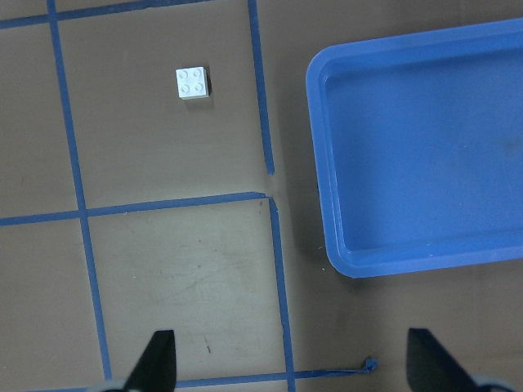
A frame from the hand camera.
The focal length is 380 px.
Input: If every pixel's x were replaced by width minus x, which side would the tray at (x=424, y=154) land on, left or right?
Output: Left
Input: Would shifting the gripper to the left, as the camera sees it, shrink its sideways misalignment with the block at (x=193, y=82)?
Output: Yes
Input: Hand placement for shoving the block at (x=193, y=82) toward the gripper: left or right side of it, from the camera's view?
Output: Left
